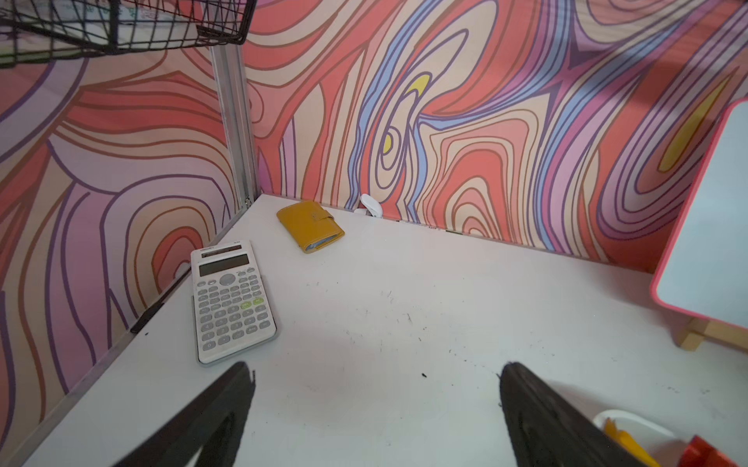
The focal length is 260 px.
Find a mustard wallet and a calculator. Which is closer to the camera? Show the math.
Mustard wallet: at (309, 225), depth ≈ 45.5 cm
Calculator: at (230, 301), depth ≈ 32.7 cm
Depths: 32.7 < 45.5
Closer: calculator
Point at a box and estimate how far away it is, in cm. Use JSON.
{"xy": [632, 422], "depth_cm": 29.8}
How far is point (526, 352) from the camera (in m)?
0.345
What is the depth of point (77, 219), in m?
0.256
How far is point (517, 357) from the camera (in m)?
0.338
